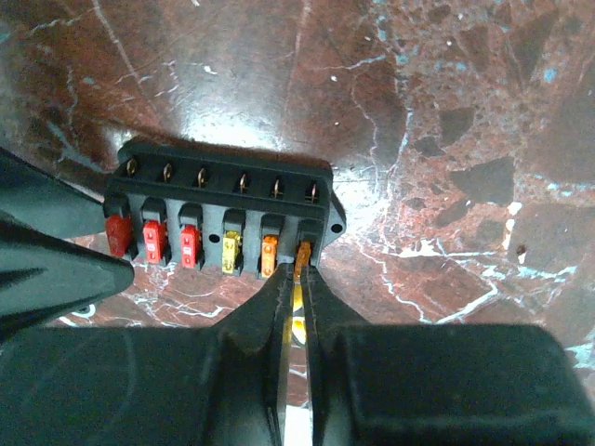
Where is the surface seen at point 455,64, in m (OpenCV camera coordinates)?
(0.057, -0.059, 0.132)

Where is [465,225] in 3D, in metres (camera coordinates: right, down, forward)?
(0.079, 0.000, 0.173)

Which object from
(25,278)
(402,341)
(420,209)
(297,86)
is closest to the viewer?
(402,341)

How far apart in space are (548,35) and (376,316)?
15.5 cm

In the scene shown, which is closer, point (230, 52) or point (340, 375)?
point (340, 375)

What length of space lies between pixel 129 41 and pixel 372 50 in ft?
0.29

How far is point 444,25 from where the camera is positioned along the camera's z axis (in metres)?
0.12

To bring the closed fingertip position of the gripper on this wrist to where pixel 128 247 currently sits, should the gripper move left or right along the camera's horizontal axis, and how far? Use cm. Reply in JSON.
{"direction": "left", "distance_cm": 6.6}

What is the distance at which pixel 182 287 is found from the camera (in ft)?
0.70

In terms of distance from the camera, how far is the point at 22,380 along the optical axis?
3.1 centimetres

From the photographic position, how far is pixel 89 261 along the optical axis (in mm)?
128

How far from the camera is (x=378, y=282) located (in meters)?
0.20

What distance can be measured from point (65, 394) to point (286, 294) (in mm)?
91

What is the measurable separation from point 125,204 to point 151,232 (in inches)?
0.59

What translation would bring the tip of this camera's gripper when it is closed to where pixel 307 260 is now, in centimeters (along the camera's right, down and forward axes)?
(0.9, -0.4, 0.0)

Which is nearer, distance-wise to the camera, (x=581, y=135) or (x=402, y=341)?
(x=402, y=341)

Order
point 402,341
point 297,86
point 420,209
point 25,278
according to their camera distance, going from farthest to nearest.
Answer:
point 420,209
point 297,86
point 25,278
point 402,341

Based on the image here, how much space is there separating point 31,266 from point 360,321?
0.342 ft

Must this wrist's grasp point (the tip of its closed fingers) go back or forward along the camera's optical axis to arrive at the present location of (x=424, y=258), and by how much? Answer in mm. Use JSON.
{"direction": "forward", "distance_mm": 38}

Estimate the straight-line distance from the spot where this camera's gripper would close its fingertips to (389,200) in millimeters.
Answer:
58

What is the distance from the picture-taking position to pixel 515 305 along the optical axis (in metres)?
0.20

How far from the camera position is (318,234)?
0.14m

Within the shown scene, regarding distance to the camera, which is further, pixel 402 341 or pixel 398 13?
pixel 398 13

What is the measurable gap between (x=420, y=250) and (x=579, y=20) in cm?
10.7

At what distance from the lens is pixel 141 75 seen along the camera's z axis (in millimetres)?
142

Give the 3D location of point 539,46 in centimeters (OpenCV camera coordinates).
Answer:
(8.4, -6.3, 12.7)

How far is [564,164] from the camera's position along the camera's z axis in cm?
15.2
